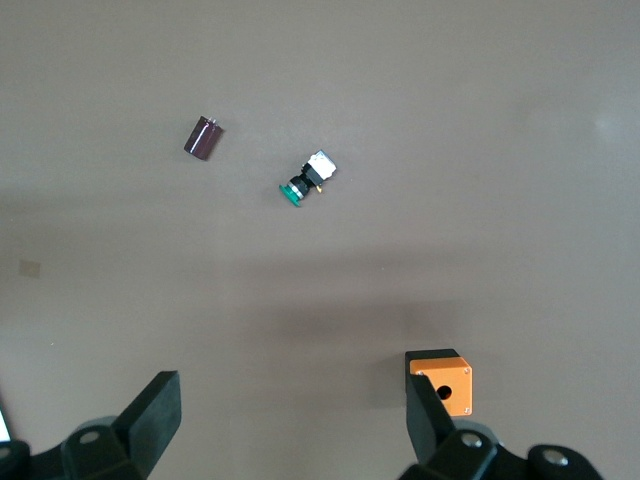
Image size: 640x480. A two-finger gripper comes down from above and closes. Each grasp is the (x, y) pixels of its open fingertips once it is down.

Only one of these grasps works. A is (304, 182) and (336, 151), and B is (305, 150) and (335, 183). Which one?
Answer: B

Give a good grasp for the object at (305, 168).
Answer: [[294, 164], [325, 196]]

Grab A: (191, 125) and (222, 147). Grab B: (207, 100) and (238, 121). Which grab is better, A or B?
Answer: A

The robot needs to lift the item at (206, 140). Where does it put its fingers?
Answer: [[188, 129], [220, 149]]

